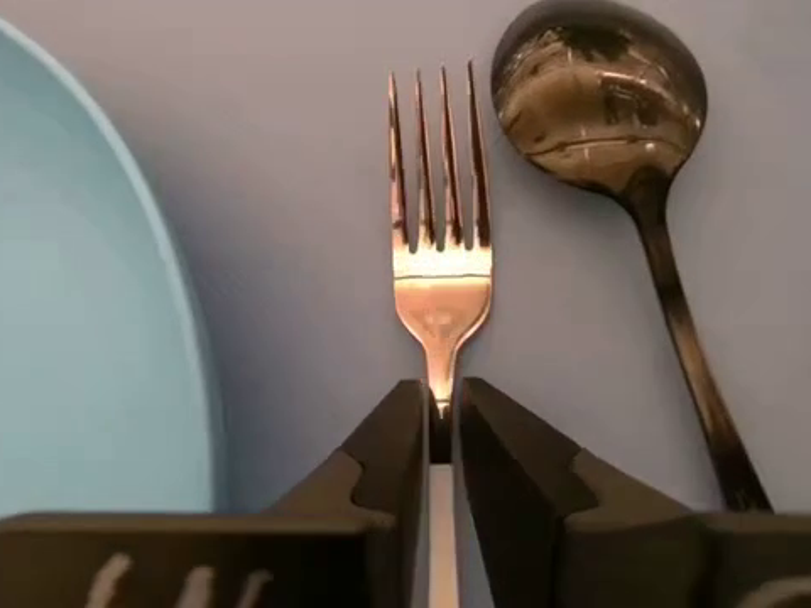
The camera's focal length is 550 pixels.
finger-to-fork located at [443, 301] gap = 0.020 m.
finger-to-dark spoon located at [602, 85] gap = 0.071 m.
